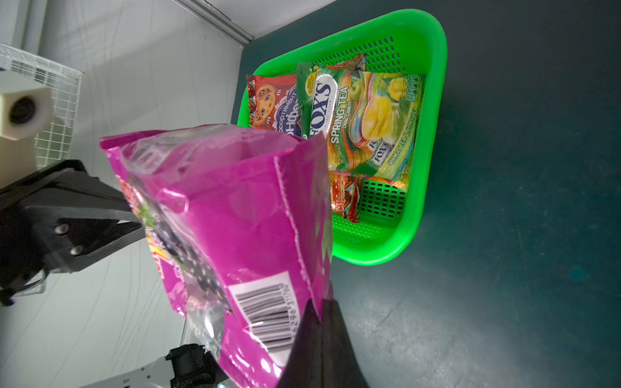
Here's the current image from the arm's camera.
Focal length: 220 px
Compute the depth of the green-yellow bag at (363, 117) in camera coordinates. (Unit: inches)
Approximately 10.4in.
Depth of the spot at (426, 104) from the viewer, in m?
The spot at (426, 104) sits about 0.210m away.
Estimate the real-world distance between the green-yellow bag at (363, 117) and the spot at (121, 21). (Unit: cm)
Around 59.7cm, point to point.
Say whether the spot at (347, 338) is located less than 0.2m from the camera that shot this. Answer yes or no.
yes
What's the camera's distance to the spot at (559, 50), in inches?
It's 9.0in away.
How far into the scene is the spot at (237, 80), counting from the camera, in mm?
About 696mm.
